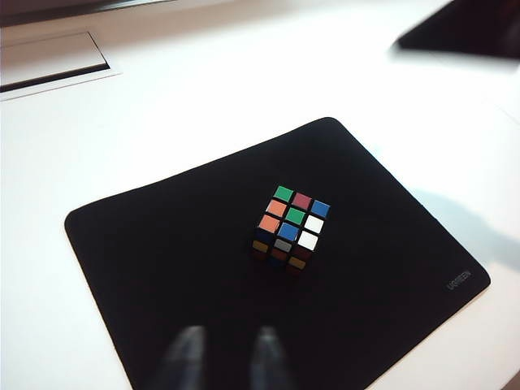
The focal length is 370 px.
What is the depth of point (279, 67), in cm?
57.0
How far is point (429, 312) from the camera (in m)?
0.37
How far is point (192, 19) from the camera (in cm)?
60.6
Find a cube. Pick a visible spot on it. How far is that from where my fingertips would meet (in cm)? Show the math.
Where the fingertips would meet: pixel (230, 343), depth ≈ 9.5 cm
Cube: pixel (288, 231), depth ≈ 33.2 cm
Forward = object depth - fingertip depth = 33.2 - 9.5 = 23.7 cm
Right of the fingertips ≈ 2.8 cm
Down from the fingertips ≈ -0.5 cm
Straight-line distance = √(forward² + right² + down²) = √(23.7² + 2.8² + (-0.5)²) = 23.9 cm
